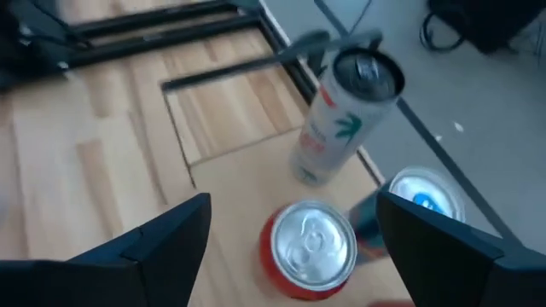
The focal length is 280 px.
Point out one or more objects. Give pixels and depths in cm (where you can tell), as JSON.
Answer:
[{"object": "white can", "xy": [346, 115], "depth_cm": 20.2}, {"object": "blue-topped can", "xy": [423, 200]}, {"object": "red can", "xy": [311, 247], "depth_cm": 16.7}]

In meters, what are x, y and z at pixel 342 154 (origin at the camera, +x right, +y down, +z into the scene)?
(0.066, -0.001, 0.253)

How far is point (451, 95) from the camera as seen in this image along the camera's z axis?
1.661 m

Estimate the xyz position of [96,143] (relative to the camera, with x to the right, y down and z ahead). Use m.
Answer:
(-0.228, -0.015, 0.361)

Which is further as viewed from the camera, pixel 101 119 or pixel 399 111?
pixel 399 111

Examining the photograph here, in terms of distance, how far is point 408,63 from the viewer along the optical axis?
1746 mm

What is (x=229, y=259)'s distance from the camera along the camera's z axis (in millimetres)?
277

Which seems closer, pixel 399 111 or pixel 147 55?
pixel 147 55

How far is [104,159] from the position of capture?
1.156 ft

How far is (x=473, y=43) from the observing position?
1.905 meters

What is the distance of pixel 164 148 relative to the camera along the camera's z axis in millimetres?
370

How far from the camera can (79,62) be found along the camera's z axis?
0.405m

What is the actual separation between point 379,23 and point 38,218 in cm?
212.9

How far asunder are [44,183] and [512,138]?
2074 millimetres

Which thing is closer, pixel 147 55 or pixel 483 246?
pixel 483 246

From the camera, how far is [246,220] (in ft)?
0.971

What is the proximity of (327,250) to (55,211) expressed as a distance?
1.050ft

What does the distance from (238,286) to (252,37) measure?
1.314ft
